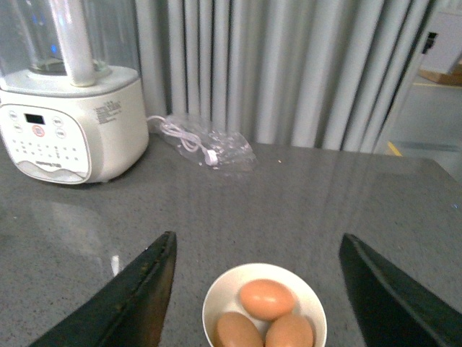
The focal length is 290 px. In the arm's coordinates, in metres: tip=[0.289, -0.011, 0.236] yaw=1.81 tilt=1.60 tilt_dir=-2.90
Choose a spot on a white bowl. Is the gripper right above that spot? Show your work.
White bowl: pixel (221, 298)
Spot straight below the gripper: below the image
Gap right in the image ≈ -0.014 m
Gap up in the image ≈ 0.127 m
Image right, in the arm's axes = (cos(yaw), sin(yaw)) = (cos(1.81), sin(1.81)) = (-0.237, 0.972)
Image up, in the arm's axes = (-sin(yaw), cos(yaw)) = (-0.972, -0.237)
Move = gap right × image right + gap up × image up = -0.014 × (-0.237, 0.972) + 0.127 × (-0.972, -0.237) = (-0.120, -0.044) m
Goal = tip + move = (0.289, -0.011) + (-0.120, -0.044) = (0.169, -0.055) m
Distance to move = √((-0.120)² + (-0.044)²) = 0.128 m
Lined up (within 0.02 m)? 0.128 ≥ 0.02, so no
